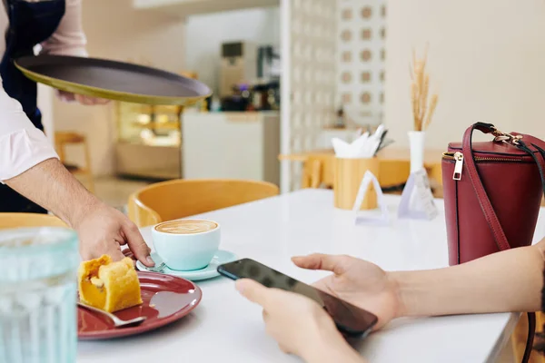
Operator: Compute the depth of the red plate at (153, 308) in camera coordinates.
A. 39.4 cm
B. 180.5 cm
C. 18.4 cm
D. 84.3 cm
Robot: D
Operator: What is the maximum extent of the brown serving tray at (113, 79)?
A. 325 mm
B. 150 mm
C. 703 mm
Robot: A
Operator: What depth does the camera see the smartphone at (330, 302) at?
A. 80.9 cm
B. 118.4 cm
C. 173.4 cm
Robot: A
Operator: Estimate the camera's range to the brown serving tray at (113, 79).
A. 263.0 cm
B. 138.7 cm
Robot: B
